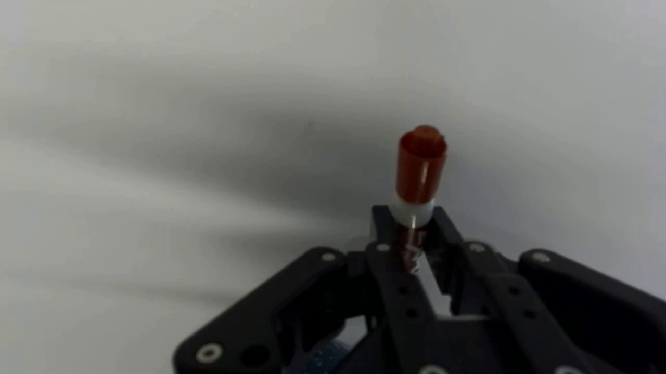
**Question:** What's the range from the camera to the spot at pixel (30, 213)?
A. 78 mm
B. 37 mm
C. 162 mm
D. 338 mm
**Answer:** C.

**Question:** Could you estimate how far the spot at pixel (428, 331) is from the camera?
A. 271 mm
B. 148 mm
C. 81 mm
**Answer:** C.

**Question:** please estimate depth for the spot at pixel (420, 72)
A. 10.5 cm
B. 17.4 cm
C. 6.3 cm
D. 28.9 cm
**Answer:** B.

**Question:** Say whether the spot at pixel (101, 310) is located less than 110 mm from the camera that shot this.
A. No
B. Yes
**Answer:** A.

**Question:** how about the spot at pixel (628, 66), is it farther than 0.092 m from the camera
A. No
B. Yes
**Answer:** B.

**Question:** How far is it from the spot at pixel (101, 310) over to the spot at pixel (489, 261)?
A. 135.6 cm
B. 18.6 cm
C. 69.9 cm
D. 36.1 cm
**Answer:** B.

